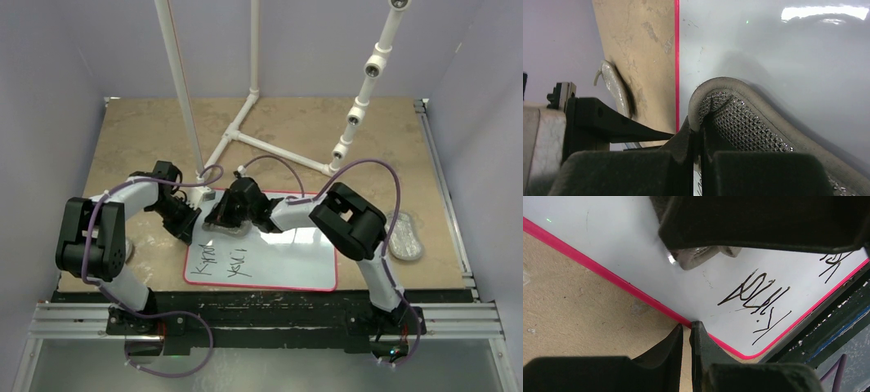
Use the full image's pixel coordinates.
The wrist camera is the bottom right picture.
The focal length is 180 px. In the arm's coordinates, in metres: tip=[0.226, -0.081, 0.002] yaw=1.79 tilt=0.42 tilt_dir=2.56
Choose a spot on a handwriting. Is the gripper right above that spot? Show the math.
Handwriting: at (756, 292)
Where the gripper would land: (689, 323)
Offset right in the picture: about 0.063 m
Offset up in the picture: about 0.019 m
Picture right, in the arm's axes = (cos(yaw), sin(yaw)) = (cos(1.79), sin(1.79)) = (-0.217, 0.976)
Picture up, in the arm's axes = (-sin(yaw), cos(yaw)) = (-0.976, -0.217)
Move = offset right * picture right + offset up * picture up = 0.063 * (-0.217, 0.976) + 0.019 * (-0.976, -0.217) = (-0.032, 0.057) m
New position = tip + move = (0.226, -0.081) + (-0.032, 0.057) = (0.194, -0.024) m
Distance to move = sqrt((-0.032)^2 + 0.057^2) = 0.065 m
Lined up (within 0.02 m)? 0.065 >= 0.02, so no
